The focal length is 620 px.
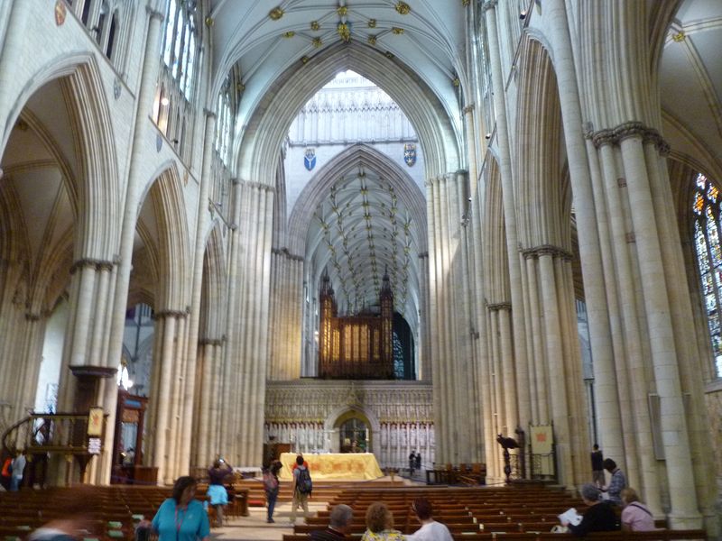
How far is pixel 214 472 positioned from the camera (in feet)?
30.5

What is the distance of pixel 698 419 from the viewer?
7.78 m

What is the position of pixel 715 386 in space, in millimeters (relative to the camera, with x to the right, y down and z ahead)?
(9867, 3230, 17172)

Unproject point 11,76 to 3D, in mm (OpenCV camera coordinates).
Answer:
(-5598, -3113, 9867)

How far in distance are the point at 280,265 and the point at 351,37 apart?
12607mm

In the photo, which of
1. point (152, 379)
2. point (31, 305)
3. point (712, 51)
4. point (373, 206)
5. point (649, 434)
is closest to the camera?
point (649, 434)

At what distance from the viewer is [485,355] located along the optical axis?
744 inches

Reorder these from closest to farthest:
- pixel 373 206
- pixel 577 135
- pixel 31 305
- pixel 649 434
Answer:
pixel 649 434 < pixel 577 135 < pixel 31 305 < pixel 373 206

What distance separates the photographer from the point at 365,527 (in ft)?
19.7

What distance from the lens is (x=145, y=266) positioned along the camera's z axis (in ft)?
86.3

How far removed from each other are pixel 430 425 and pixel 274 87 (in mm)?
16330

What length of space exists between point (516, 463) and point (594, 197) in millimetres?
7023

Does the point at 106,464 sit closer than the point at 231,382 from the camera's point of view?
Yes

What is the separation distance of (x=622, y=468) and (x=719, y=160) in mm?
11408

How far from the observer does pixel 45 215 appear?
20.4 meters

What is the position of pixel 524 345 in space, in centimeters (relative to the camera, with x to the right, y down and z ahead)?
(370, 170, 1394)

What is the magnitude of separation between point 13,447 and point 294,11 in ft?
57.8

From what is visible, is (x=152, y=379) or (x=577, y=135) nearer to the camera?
(x=577, y=135)

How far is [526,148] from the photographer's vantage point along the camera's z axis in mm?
14031

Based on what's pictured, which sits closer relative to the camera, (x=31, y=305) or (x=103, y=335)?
(x=103, y=335)

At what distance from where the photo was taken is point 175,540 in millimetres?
3502

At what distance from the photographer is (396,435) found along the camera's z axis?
27891 millimetres

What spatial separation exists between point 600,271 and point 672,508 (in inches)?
134
